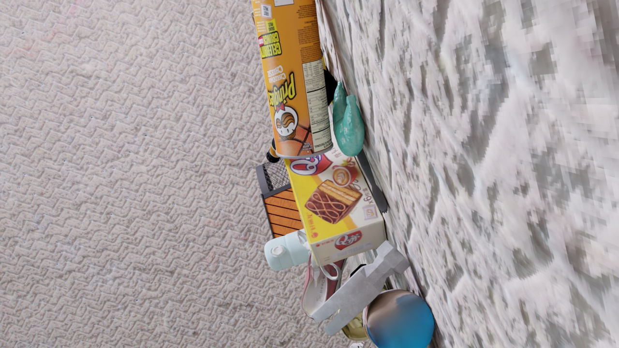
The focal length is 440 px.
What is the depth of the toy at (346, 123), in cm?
54.2
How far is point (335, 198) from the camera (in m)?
0.667
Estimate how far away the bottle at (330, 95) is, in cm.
66.4
